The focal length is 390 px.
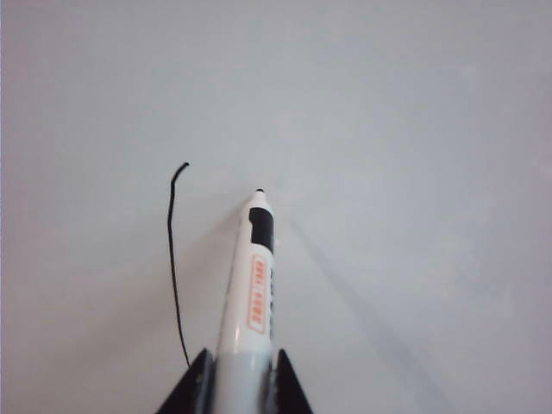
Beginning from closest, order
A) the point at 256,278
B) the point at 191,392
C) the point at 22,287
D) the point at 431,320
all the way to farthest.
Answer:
the point at 191,392 → the point at 256,278 → the point at 431,320 → the point at 22,287

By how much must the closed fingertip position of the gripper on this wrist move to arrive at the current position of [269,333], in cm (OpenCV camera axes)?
(0.6, -0.3, 0.9)

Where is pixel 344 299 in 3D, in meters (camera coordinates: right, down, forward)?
(0.033, 0.049, 0.203)

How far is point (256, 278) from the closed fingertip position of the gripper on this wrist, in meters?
0.03

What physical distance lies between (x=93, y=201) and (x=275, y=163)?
12.7 centimetres

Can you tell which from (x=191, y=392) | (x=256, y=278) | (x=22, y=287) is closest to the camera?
(x=191, y=392)

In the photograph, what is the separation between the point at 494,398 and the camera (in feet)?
0.62

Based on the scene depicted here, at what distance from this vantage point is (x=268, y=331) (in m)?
0.10

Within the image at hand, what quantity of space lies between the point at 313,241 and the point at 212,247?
0.06m

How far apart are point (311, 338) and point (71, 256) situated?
0.563 ft

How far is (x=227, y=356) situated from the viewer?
3.60 inches

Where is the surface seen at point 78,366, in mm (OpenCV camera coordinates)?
(-153, 121, 298)

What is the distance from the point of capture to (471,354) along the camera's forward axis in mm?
188

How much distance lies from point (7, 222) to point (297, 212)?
0.723 feet

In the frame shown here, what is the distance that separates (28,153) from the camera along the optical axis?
255 mm

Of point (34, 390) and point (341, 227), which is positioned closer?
point (341, 227)

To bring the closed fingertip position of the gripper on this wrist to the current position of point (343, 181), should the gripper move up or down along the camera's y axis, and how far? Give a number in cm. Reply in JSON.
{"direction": "up", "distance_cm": 4.9}

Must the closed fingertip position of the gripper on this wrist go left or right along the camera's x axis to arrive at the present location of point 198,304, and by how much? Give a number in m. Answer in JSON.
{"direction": "left", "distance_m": 0.041}

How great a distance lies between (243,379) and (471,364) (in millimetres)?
148

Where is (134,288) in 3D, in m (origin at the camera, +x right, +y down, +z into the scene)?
(-0.094, 0.053, 0.254)

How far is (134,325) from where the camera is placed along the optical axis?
0.26 meters

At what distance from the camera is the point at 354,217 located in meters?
0.19

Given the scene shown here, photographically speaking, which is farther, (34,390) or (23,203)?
(34,390)

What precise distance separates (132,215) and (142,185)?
0.071 ft

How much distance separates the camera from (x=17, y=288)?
29.8 centimetres

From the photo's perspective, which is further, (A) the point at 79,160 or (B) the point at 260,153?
(A) the point at 79,160

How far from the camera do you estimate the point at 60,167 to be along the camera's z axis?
0.816 feet
